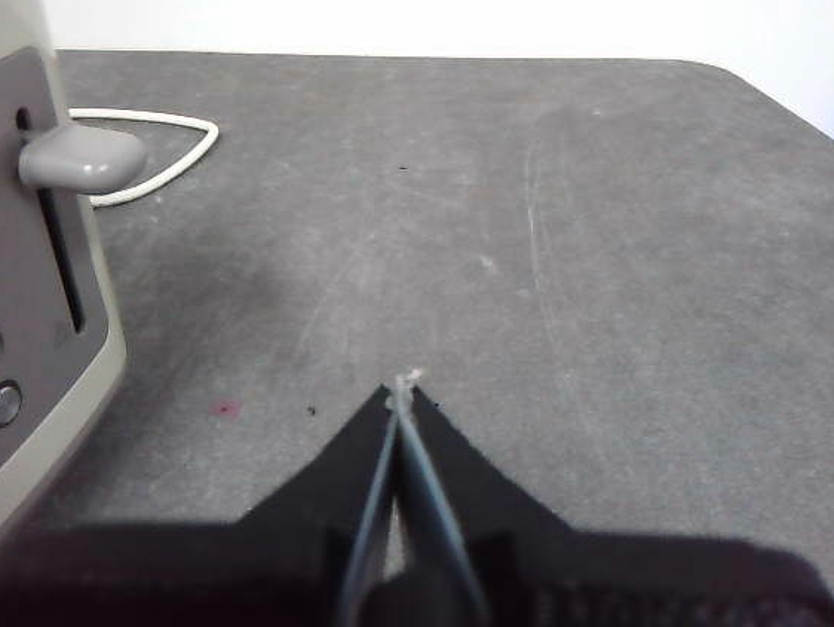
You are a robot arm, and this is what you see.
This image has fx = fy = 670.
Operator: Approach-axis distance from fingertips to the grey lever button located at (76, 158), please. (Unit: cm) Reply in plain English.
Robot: In the pointing direction, the distance still to close between the jaws and the grey lever button located at (76, 158) is 8.1 centimetres.
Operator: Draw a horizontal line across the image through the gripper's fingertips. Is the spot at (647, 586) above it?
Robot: No.
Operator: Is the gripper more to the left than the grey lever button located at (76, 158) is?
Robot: no
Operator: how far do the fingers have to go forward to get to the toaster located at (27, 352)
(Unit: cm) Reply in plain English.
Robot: Moving straight along its axis, the tool tip reaches the level of the toaster located at (27, 352) after 7.0 centimetres.
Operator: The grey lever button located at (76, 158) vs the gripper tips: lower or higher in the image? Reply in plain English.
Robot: In the image, the grey lever button located at (76, 158) appears higher than the gripper tips.
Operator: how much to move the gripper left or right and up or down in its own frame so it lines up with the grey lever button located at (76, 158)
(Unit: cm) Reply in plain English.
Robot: To center the grey lever button located at (76, 158) on the tool axis, the gripper moves 9.8 centimetres to the left and 3.1 centimetres up.
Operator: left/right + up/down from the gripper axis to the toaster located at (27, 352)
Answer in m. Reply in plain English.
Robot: To line the gripper up with the toaster located at (27, 352) in its own frame, it should move 0.118 metres to the left and 0.027 metres down.
